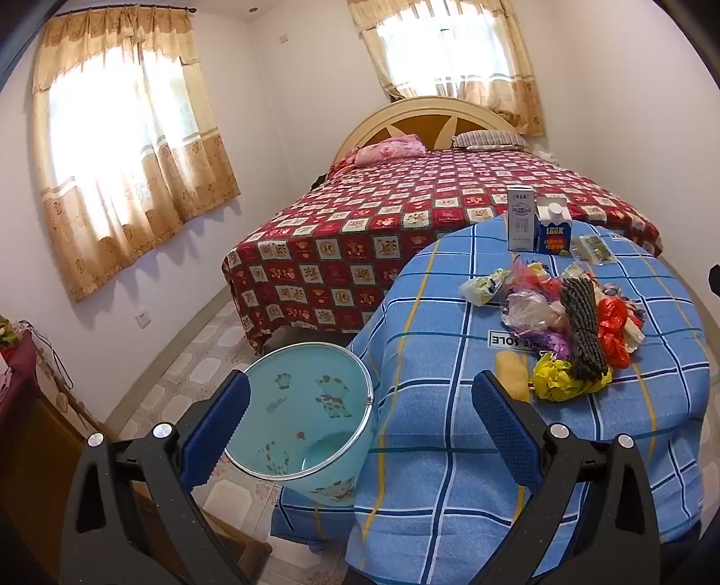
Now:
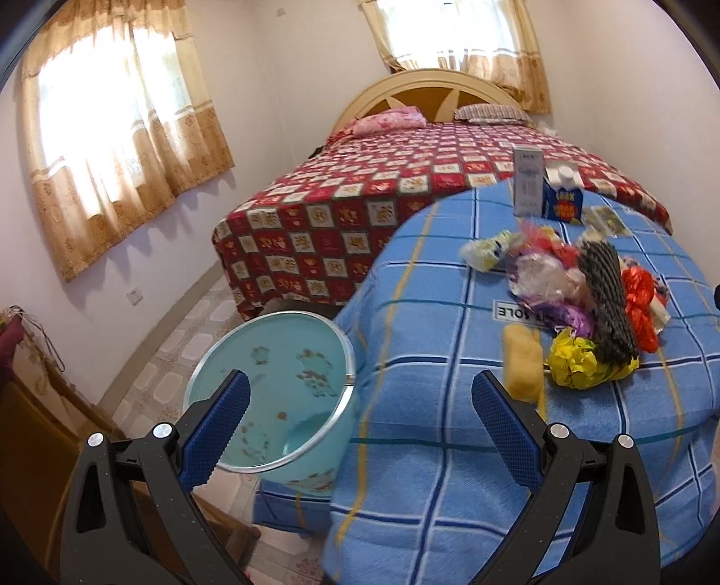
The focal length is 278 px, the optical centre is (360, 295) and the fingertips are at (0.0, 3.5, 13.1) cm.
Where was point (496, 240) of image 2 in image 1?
[490, 278]
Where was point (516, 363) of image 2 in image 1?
[504, 382]
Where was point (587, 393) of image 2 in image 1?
[566, 404]
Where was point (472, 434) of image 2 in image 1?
[472, 439]
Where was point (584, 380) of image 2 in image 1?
[561, 393]
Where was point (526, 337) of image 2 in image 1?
[514, 361]
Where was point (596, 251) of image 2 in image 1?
[574, 287]
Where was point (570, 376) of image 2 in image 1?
[549, 391]
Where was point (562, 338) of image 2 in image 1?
[543, 361]
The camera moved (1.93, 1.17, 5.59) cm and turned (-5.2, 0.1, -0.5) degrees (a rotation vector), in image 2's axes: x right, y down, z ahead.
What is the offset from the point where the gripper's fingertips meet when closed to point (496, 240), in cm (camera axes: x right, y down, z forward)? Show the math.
In image 1: (490, 278)
Lens distortion: too large to triangulate
Depth by eye ≈ 31.0 cm
Right of the camera ≈ 16.8 cm
Down from the camera ≈ -6.8 cm
Offset = (right, down, depth) − fingertips = (16.8, -6.8, 31.0) − (0.0, 3.5, 13.1) = (16.8, -10.3, 17.9) cm
If I closed now, would that point be between the fingertips? no
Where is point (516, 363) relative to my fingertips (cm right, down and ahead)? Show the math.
In image 1: (504, 382)
Lens distortion: too large to triangulate
Depth by eye ≈ 18.0 cm
Right of the camera ≈ 11.7 cm
Down from the camera ≈ 5.1 cm
Offset = (right, down, depth) − fingertips = (11.7, 5.1, 18.0) − (0.0, 3.5, 13.1) = (11.7, 1.6, 4.9) cm
If I closed now, would that point be between the fingertips? no
